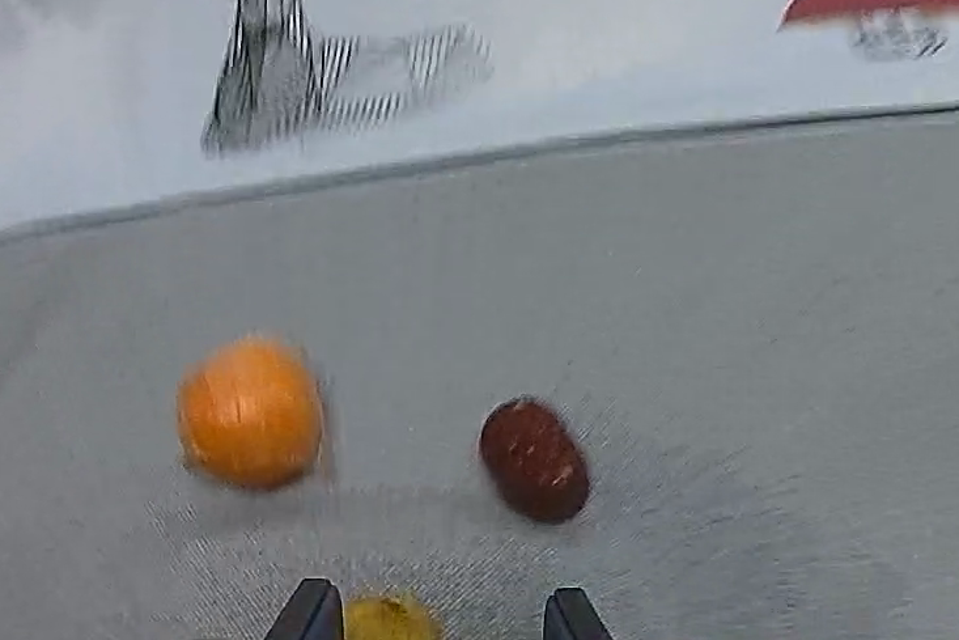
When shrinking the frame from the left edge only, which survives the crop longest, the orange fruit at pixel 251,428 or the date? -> The date.
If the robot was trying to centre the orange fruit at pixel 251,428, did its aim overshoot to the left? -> No.
